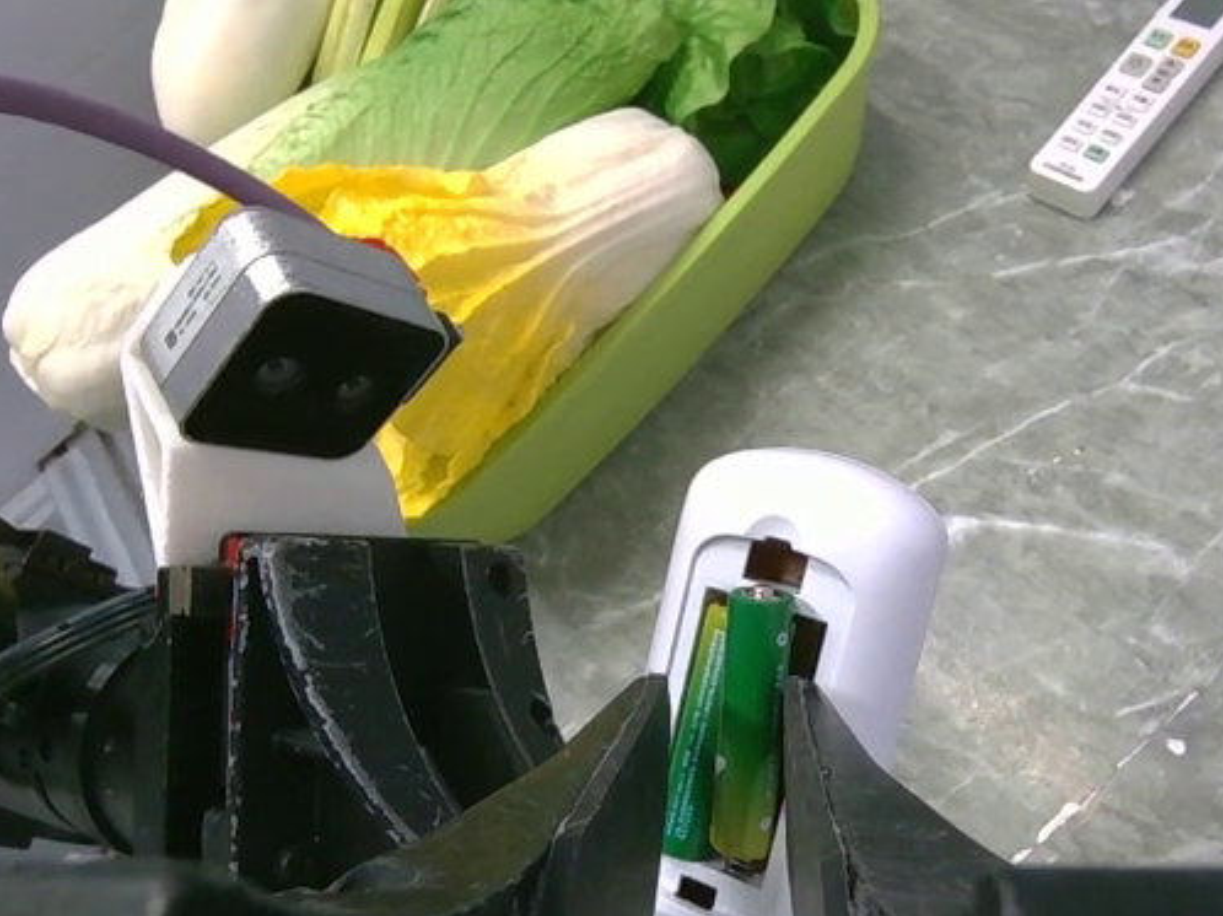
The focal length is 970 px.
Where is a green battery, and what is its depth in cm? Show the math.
Pixel: (747, 794)
Endpoints: (741, 863), (762, 586)
Apparent size = √((762 - 741)² + (863 - 586)²) = 278 px
True size ≈ 4.4 cm
Depth = focal length × true size / apparent size = 970 × 4.4 / 278 = 15.4 cm
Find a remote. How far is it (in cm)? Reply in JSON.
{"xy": [1184, 45], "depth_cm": 44.4}
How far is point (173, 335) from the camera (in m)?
0.177
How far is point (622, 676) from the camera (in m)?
0.425
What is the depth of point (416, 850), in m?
0.083
